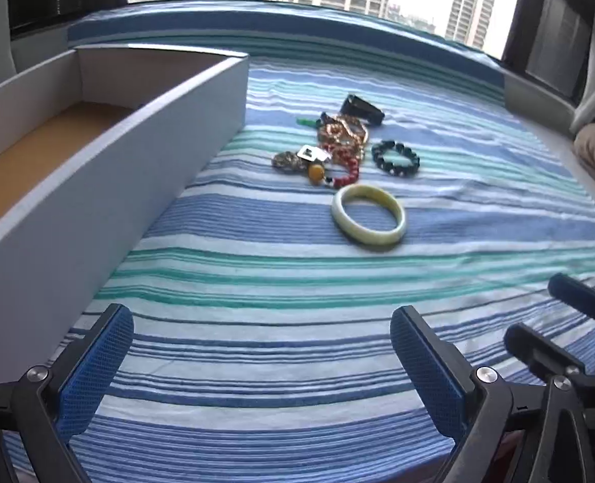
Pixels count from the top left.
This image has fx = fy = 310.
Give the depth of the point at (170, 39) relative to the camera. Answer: Roughly 21.0 in
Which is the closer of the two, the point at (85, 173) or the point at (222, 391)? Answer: The point at (85, 173)
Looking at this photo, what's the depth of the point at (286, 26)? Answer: Roughly 22.3 in
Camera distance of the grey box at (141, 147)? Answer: Roughly 7.4 in
